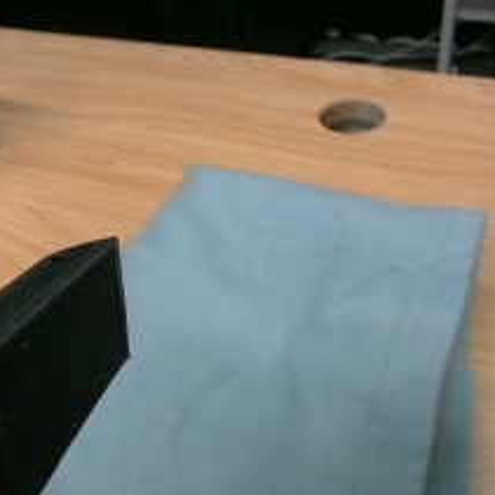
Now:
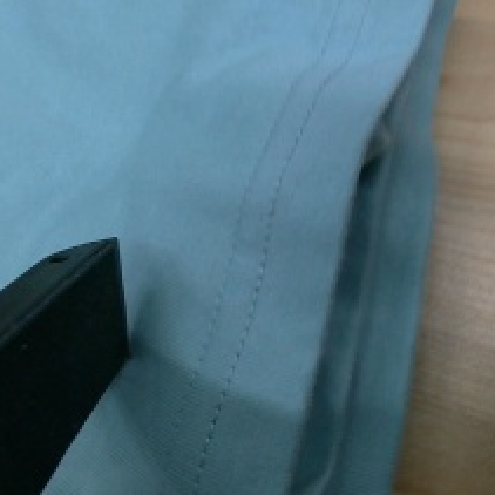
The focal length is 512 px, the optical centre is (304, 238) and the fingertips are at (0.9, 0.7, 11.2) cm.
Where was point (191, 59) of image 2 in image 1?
[325, 302]
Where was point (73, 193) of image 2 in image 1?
[244, 376]
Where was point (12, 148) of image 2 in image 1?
[199, 343]
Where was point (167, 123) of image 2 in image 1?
[310, 338]
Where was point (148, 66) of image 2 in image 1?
[292, 300]
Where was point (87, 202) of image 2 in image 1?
[255, 383]
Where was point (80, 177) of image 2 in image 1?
[248, 366]
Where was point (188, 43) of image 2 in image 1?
[322, 291]
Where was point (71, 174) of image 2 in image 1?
[241, 363]
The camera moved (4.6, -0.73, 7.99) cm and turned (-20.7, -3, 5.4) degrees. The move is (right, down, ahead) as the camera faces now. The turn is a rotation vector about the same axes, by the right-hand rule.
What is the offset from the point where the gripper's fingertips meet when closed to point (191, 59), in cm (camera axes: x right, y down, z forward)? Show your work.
In image 1: (325, 302)
Lens distortion: small
With the camera's turn undone = (325, 302) rotated by (20.7, 3, -5.4) degrees = (350, 111)
Parallax in x = 350 - 191 = 159 px
Pixels from centre = 350 - 304 = 46 px
Depth = (focal length * move right - pixels from centre * move ahead) / parallax = (512 * 4.6 - 46 * 7.99) / 159 = (2355.2 - 367.54) / 159 = 1987.66 / 159 = 12.5 cm
Right of the camera = (x - centre x) * depth / focal length = (191 - 304) * 12.5 / 512 = -2.8 cm
Down from the camera = (y - centre y) * depth / focal length = (59 - 238) * 12.5 / 512 = -4.4 cm
From the fingertips = (right, down, depth) - fingertips = (-2.8, -4.4, 12.5) - (0.9, 0.7, 11.2) = (-3.7, -5.1, 1.3) cm
Would the fingertips close on that exact spot? no
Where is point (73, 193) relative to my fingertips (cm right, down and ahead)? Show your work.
In image 1: (244, 376)
Lens distortion: small
With the camera's turn undone = (244, 376) rotated by (20.7, 3, -5.4) degrees = (277, 191)
Parallax in x = 277 - 73 = 204 px
Pixels from centre = 277 - 304 = -27 px
Depth = (focal length * move right - pixels from centre * move ahead) / parallax = (512 * 4.6 - (-27) * 7.99) / 204 = (2355.2 - (-215.73)) / 204 = 2570.93 / 204 = 12.6 cm
Right of the camera = (x - centre x) * depth / focal length = (73 - 304) * 12.6 / 512 = -5.7 cm
Down from the camera = (y - centre y) * depth / focal length = (193 - 238) * 12.6 / 512 = -1.1 cm
From the fingertips = (right, down, depth) - fingertips = (-5.7, -1.1, 12.6) - (0.9, 0.7, 11.2) = (-6.6, -1.8, 1.4) cm
Would the fingertips close on that exact spot? no
